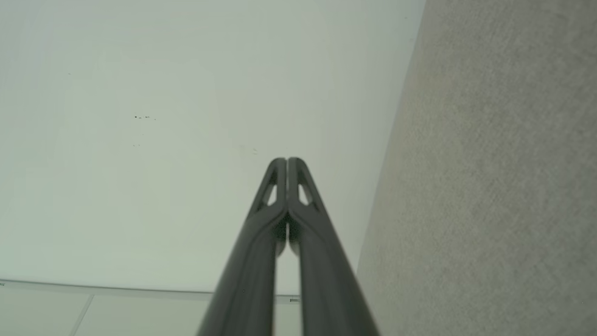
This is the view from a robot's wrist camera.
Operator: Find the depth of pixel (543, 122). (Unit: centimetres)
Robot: 17.0 centimetres
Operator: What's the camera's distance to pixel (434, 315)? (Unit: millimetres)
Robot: 303 millimetres
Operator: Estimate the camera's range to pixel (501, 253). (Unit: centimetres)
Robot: 20.8 centimetres
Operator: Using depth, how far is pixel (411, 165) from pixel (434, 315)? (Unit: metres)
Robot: 0.160 metres
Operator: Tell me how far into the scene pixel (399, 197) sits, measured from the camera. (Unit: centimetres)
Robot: 39.7 centimetres
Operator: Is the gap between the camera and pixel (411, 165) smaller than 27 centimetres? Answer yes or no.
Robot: no
